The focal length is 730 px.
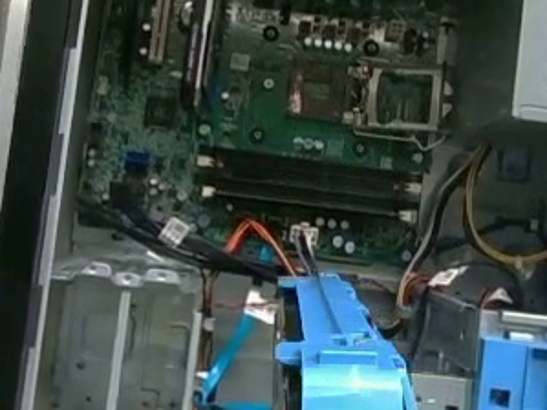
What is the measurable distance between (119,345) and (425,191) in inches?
10.20

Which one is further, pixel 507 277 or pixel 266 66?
pixel 266 66

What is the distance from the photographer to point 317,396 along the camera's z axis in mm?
125

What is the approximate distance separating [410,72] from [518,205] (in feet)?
0.431

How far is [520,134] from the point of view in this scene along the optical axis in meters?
0.449

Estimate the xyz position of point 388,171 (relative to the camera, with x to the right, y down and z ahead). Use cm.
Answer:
(8.3, -2.5, 52.3)

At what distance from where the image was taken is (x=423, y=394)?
0.384 meters

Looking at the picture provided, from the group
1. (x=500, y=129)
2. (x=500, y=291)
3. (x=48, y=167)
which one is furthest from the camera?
(x=500, y=291)

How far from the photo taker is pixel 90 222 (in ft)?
1.660

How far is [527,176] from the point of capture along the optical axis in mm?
544

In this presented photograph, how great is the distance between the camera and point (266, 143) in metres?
0.524

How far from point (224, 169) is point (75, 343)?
0.165m

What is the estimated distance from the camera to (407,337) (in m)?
0.493

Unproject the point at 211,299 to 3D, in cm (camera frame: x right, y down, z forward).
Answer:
(-4.0, 6.1, 47.5)

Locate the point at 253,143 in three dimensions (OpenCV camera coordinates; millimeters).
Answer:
(-14, -44, 523)

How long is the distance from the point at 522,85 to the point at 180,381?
0.314 m

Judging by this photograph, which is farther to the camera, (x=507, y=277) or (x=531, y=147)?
(x=531, y=147)

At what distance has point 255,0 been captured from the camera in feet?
1.714

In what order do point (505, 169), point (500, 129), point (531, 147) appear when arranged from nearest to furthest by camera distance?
point (500, 129), point (531, 147), point (505, 169)

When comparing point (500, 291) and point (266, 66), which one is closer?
point (500, 291)

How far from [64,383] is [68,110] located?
24.1 centimetres

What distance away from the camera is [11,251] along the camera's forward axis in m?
0.360

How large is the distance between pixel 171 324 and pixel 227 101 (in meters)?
0.166
